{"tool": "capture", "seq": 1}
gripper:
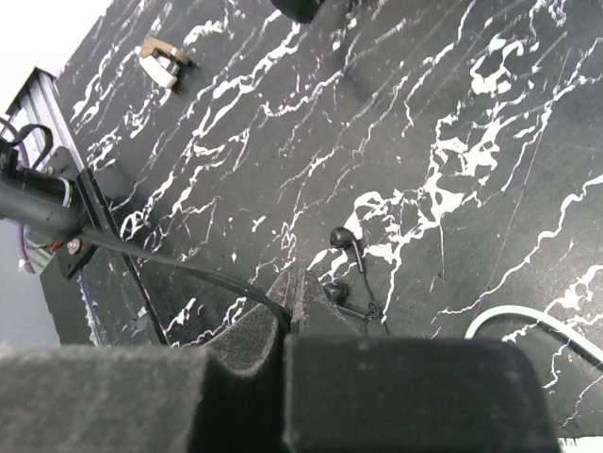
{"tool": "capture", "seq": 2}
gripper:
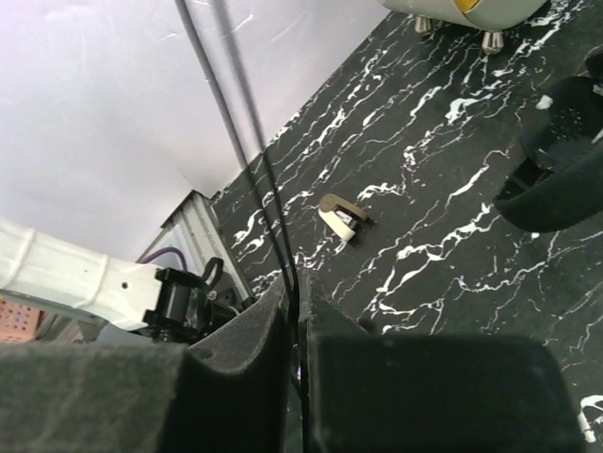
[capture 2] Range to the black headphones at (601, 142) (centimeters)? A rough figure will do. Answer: 24 cm
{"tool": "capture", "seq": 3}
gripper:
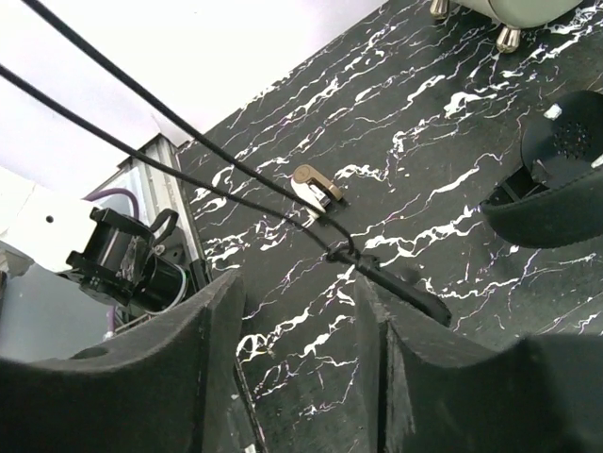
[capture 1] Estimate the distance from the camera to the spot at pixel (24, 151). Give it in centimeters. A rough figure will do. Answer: 60 cm
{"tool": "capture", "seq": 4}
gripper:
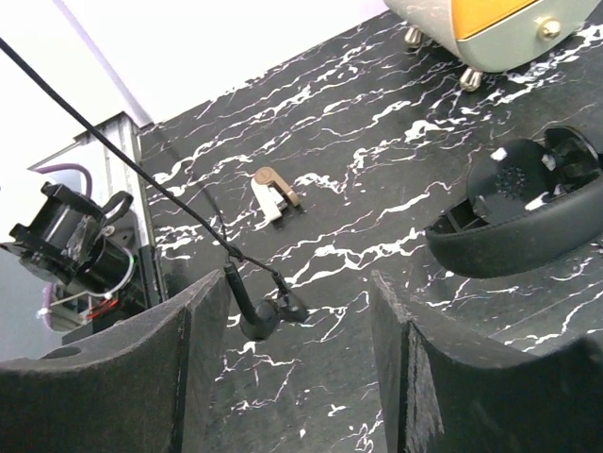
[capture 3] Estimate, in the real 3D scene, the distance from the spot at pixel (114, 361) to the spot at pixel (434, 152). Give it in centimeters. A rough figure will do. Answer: 42 cm
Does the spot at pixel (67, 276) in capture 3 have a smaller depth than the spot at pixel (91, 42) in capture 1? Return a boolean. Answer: True
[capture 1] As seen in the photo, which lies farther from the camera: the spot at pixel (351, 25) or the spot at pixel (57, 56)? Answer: The spot at pixel (57, 56)
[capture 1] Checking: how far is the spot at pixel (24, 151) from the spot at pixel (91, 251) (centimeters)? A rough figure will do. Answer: 25 cm
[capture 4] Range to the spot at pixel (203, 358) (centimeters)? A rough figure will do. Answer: 11 cm
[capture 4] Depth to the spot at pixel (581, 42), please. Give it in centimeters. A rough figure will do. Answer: 49 cm
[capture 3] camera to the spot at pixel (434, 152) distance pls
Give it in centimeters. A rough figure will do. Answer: 44 cm
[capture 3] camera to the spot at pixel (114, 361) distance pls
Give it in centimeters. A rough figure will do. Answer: 7 cm
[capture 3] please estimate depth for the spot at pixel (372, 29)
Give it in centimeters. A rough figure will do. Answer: 60 cm
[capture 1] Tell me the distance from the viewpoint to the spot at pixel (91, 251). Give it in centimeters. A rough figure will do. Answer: 47 cm
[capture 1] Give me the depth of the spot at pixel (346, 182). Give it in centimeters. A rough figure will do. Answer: 30 cm
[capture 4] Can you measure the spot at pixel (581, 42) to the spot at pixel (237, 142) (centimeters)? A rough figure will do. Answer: 46 cm
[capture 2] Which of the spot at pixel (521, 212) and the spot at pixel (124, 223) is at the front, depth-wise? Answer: The spot at pixel (521, 212)
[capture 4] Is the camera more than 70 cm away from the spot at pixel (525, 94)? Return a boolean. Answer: False
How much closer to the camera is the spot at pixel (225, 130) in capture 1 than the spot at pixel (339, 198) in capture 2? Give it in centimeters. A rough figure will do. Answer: 12 cm
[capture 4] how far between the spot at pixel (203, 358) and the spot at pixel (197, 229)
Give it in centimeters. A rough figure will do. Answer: 41 cm
